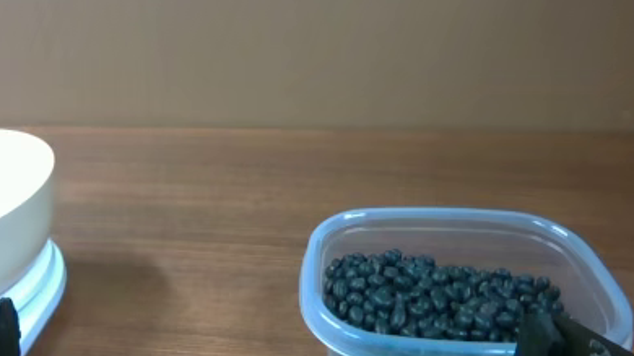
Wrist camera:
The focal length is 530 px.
For this photo, is pixel [485, 51] or pixel [239, 278] closer to the camera? Tell me briefly.

Pixel [239, 278], I think.

For this image, determine the depth of pixel [322, 296]. (Unit: centimeters) Tell me briefly.

It's 29.2cm away.

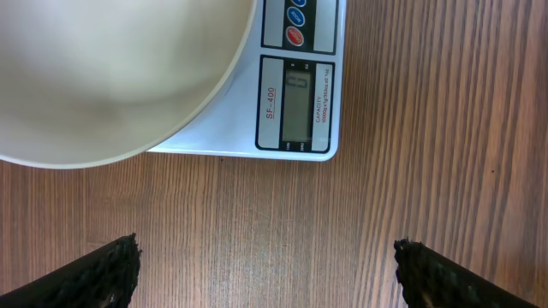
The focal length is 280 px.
For this photo, is pixel [329, 245] or pixel [128, 91] closer to the camera? Tell me briefly.

Pixel [128, 91], I think.

For this image, determine the depth of pixel [68, 244]. (Unit: centimeters) Tell me briefly.

It's 21.9cm away.

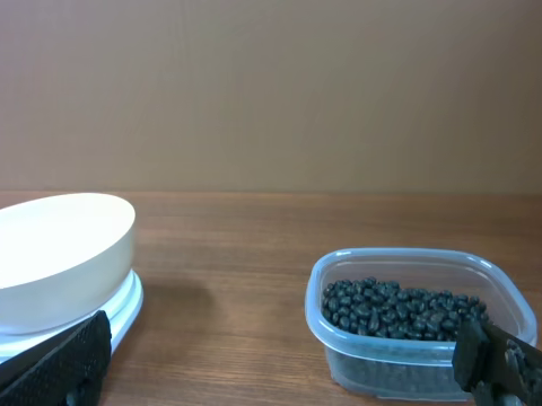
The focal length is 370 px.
For this photo, is pixel [464, 73] or pixel [0, 386] closer to the camera? Tell me briefly.

Pixel [0, 386], I think.

For this image, determine the depth of pixel [533, 109]. (Unit: centimeters) Tell me briefly.

It's 52.4cm away.

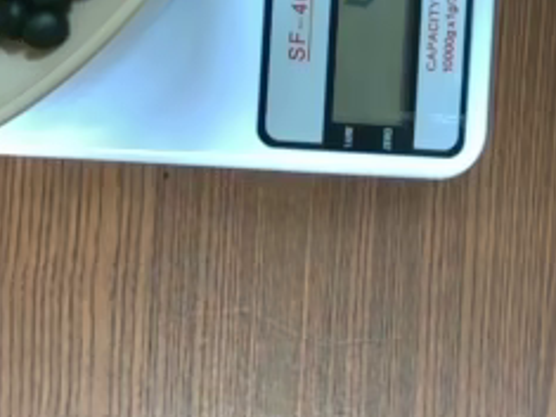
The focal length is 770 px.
For this image, determine the depth of pixel [256, 67]. (Unit: centimeters) Tell me briefly.

It's 19.7cm away.

